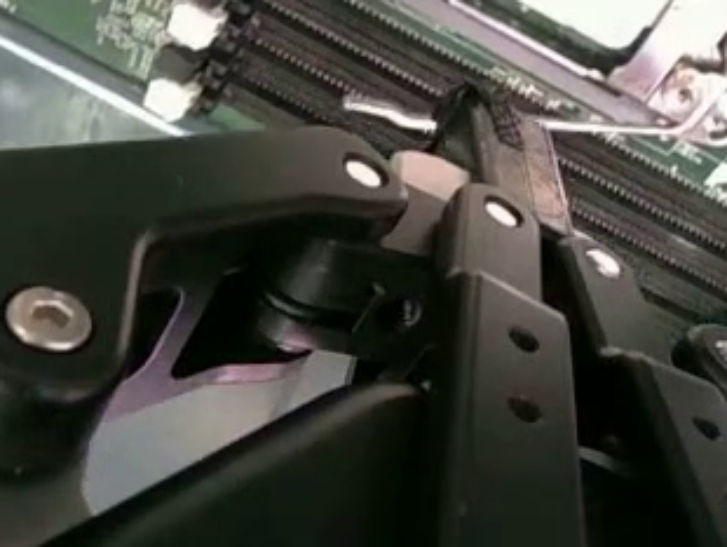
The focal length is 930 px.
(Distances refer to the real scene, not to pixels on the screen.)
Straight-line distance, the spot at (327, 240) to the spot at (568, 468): 4.2 centimetres.
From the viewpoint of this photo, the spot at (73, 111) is 21.5 centimetres away.
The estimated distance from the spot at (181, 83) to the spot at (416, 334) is 11.2 centimetres.
